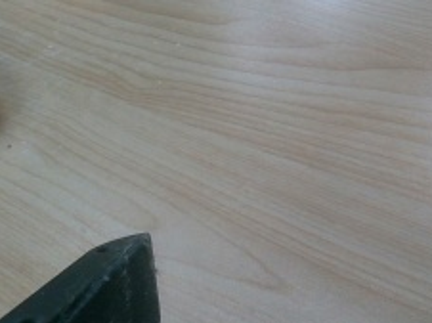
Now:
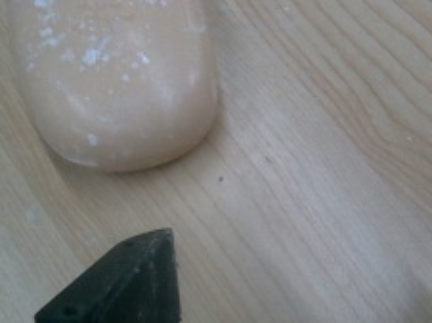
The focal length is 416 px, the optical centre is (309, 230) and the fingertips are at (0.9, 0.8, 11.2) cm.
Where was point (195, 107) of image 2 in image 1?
out of view
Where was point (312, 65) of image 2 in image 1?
[74, 68]
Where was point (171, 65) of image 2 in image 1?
out of view
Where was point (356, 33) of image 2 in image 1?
[107, 43]
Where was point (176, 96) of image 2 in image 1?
out of view
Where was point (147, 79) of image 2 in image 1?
out of view
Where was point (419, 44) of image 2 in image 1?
[156, 36]
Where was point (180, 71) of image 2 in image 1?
out of view
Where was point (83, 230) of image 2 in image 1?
out of view
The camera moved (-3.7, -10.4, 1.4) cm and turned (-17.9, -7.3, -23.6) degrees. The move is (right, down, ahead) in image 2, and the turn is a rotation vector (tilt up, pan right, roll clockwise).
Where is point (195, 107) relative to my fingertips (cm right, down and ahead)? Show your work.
Same point in image 1: out of view, so can't triangulate
Depth ≈ 12.2 cm
Right of the camera = (x - centre x) · depth / focal length = (195 - 309) · 12.2 / 416 = -3.3 cm
Down from the camera = (y - centre y) · depth / focal length = (107 - 230) · 12.2 / 416 = -3.6 cm
Offset = (right, down, depth) - fingertips = (-3.3, -3.6, 12.2) - (0.9, 0.8, 11.2) = (-4.2, -4.4, 1.0) cm
Would the fingertips close on that exact spot? no
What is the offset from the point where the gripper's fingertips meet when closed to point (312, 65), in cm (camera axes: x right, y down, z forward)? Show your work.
Same point in image 1: (74, 68)
Lens distortion: small
Corrected for the turn = (74, 68) rotated by (17.9, 7.3, 23.6) degrees = (219, -182)
Disparity in y = -182 - 65 = -247 px
Pixels from centre = -182 - 230 = -412 px
Depth = (focal length · move down - pixels from centre · move ahead) / disparity = (416 · (-10.4) - (-412) · 1.4) / (-247) = (-4326.4 - (-576.8)) / (-247) = -3749.6 / (-247) = 15.2 cm
Right of the camera = (x - centre x) · depth / focal length = (312 - 309) · 15.2 / 416 = 0.1 cm
Down from the camera = (y - centre y) · depth / focal length = (65 - 230) · 15.2 / 416 = -6.0 cm
Offset = (right, down, depth) - fingertips = (0.1, -6.0, 15.2) - (0.9, 0.8, 11.2) = (-0.8, -6.8, 4.0) cm
Would the fingertips close on that exact spot? no
